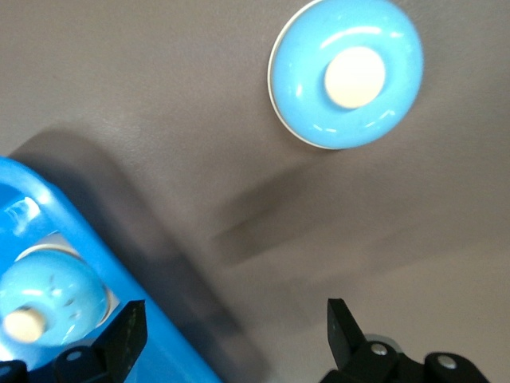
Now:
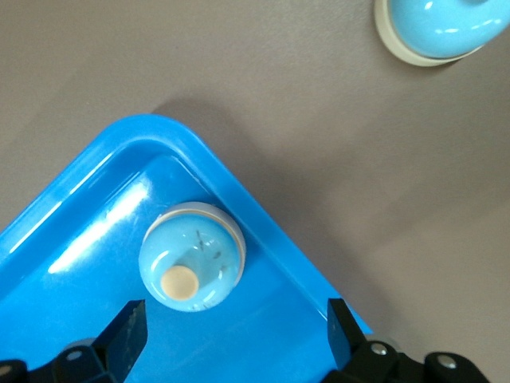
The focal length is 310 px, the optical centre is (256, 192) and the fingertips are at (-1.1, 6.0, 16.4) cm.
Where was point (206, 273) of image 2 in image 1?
[53, 320]
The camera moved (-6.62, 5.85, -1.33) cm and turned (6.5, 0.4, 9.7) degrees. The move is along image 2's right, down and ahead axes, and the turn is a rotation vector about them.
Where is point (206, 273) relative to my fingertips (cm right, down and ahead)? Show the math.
Match in image 1: (53, 320)
Lens distortion: small
Without the rotation = (53, 320) rotated by (-6.5, -0.4, -9.7) degrees = (66, 400)
Shift in x = 66 - 206 = -140 px
Pixels from centre = 66 - 256 = -190 px
Depth = (focal length * move right - pixels from centre * move ahead) / shift = (310 * (-6.62) - (-190) * (-1.33)) / (-140) = (-2052.2 - 252.7) / (-140) = -2304.9 / (-140) = 16.5 cm
Right of the camera = (x - centre x) * depth / focal length = (206 - 256) * 16.5 / 310 = -2.7 cm
Down from the camera = (y - centre y) * depth / focal length = (273 - 192) * 16.5 / 310 = 4.3 cm
From the fingertips = (right, down, depth) - fingertips = (-2.7, 4.3, 16.5) - (-1.1, 6.0, 16.4) = (-1.6, -1.7, 0.1) cm
Would the fingertips close on that exact spot? maybe
